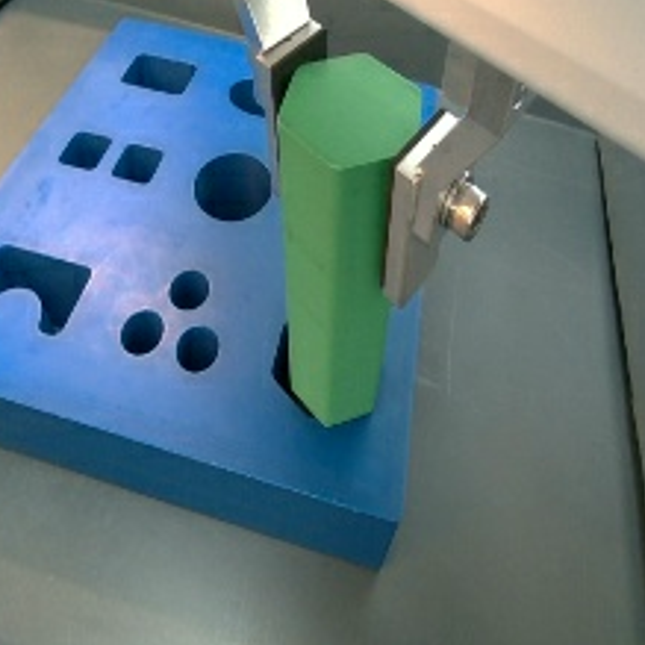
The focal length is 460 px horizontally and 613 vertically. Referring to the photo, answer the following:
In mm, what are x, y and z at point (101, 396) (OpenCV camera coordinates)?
(-92, 23, 191)

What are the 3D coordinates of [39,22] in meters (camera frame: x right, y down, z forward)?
(-0.259, -0.207, 0.416)

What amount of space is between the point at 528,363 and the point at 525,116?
0.648 feet

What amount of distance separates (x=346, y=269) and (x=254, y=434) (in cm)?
7.8

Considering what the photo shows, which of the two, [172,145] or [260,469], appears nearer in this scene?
[260,469]

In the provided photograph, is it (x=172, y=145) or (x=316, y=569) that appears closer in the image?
(x=316, y=569)

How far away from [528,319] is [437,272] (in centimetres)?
6.1

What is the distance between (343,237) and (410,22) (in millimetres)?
310

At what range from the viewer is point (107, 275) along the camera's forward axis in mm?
220

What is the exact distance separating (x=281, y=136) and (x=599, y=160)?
34.5cm

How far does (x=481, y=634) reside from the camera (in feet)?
0.667

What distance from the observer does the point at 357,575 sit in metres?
0.212

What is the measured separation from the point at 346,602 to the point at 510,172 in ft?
0.887

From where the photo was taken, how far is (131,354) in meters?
0.200

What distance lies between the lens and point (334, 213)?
0.396ft

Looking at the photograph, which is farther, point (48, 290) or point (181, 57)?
point (181, 57)

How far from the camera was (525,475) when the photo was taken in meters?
0.239

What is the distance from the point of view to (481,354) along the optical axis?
273 millimetres

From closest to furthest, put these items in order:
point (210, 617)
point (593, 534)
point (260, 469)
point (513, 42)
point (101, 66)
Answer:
point (513, 42)
point (260, 469)
point (210, 617)
point (593, 534)
point (101, 66)

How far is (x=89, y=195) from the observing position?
0.800 ft

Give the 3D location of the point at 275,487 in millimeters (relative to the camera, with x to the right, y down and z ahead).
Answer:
(-18, 48, 179)

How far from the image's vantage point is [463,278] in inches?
11.81

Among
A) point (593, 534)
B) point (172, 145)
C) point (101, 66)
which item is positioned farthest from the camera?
point (101, 66)
